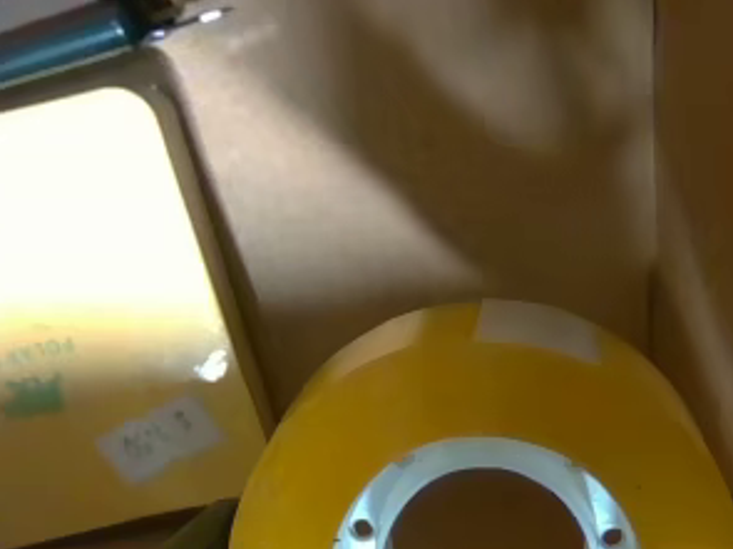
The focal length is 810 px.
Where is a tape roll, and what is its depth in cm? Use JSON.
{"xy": [490, 393], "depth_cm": 7.2}
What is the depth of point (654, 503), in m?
0.07
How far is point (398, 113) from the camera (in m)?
0.14
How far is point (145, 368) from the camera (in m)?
0.15
